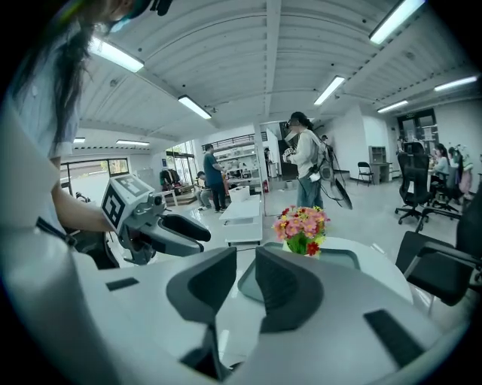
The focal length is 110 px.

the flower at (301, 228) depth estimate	0.26 m
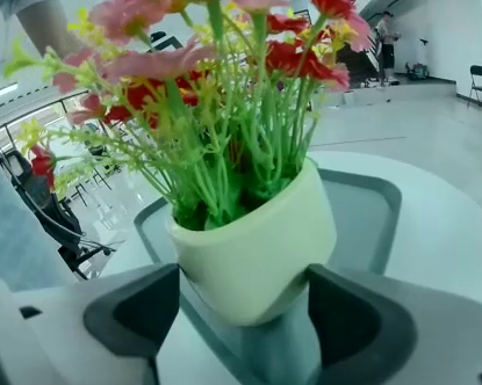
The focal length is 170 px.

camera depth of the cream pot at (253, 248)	0.07 m
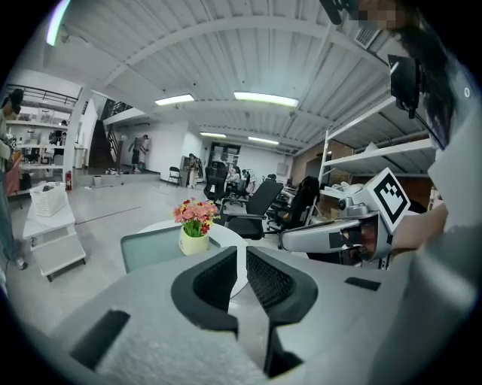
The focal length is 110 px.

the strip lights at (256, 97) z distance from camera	1.78 m
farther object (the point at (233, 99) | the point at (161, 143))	The point at (161, 143)
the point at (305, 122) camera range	2.73 m
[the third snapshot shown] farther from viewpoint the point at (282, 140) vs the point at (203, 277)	The point at (282, 140)
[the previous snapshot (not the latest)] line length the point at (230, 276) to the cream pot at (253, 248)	0.02 m
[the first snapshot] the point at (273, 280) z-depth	0.08 m
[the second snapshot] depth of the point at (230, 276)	0.08 m
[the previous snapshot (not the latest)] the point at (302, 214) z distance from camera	0.08 m
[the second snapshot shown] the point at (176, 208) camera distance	0.09 m
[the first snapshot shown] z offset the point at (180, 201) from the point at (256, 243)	2.31 m
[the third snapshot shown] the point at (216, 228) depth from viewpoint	0.61 m
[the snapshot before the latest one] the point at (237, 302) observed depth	0.08 m
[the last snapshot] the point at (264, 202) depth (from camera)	1.18 m
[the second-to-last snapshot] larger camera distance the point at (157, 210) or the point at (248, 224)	The point at (157, 210)
